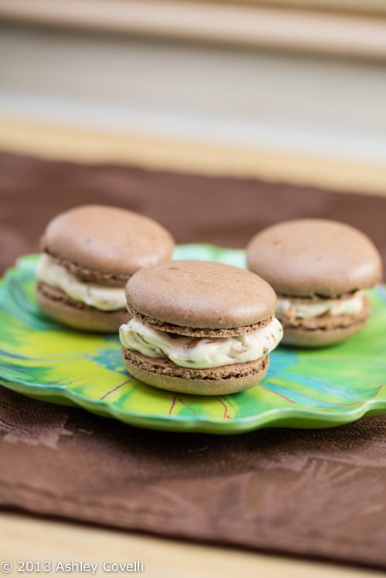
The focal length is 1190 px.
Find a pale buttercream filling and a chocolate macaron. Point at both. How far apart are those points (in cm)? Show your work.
Pale buttercream filling: at (200, 345), depth ≈ 35.6 cm
Chocolate macaron: at (198, 327), depth ≈ 35.1 cm
Gap in the image plane ≈ 0.6 cm
Depth gap = 35.6 - 35.1 = 0.5 cm
Distance = sqrt(gap in the image plane^2 + depth gap^2) = sqrt(0.6^2 + 0.5^2) = 0.8 cm
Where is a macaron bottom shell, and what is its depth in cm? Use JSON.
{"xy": [194, 377], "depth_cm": 35.5}
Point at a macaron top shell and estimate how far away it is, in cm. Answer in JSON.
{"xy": [200, 294], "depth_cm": 35.3}
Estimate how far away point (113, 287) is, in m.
0.412
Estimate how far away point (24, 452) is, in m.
0.333
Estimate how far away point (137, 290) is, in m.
0.362
